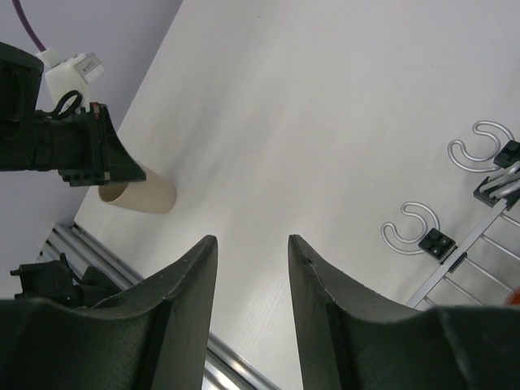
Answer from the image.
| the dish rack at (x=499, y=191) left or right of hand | right |
